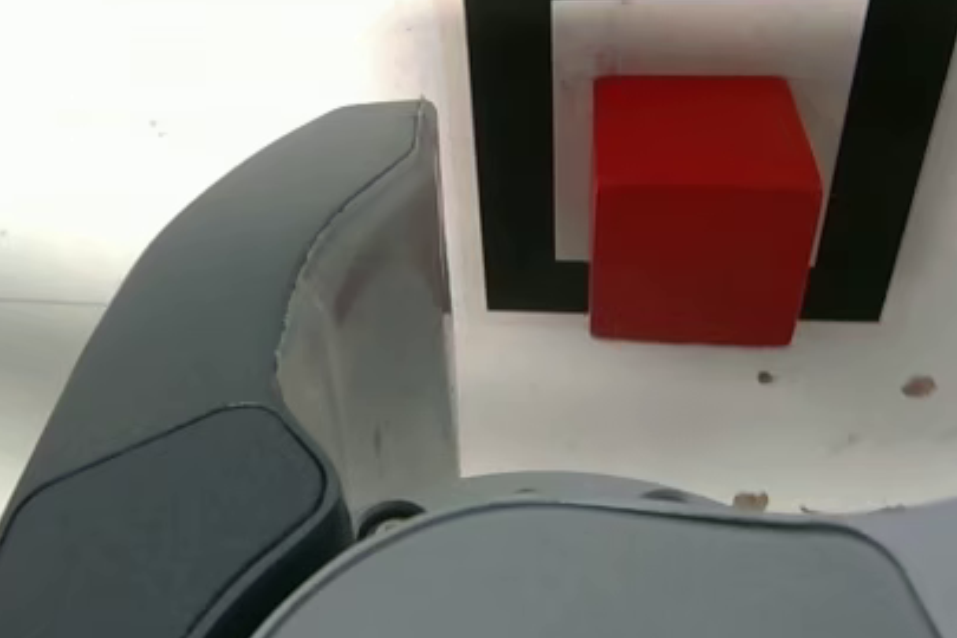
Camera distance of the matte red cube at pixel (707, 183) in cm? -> 17 cm
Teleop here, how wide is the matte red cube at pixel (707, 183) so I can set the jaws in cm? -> 4 cm
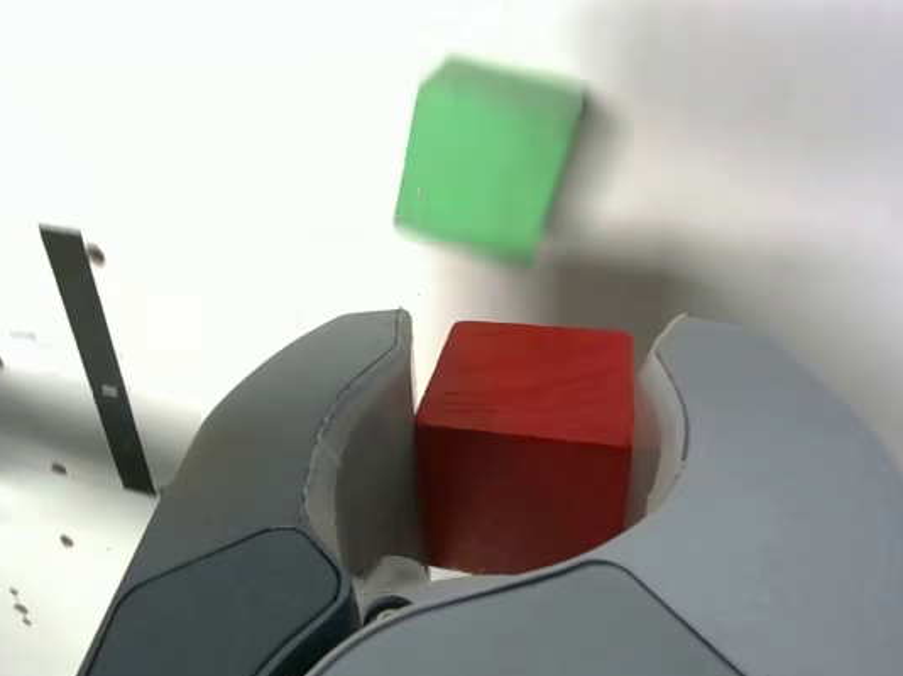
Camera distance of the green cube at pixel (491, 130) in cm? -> 16 cm
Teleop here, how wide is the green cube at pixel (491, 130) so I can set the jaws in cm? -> 4 cm
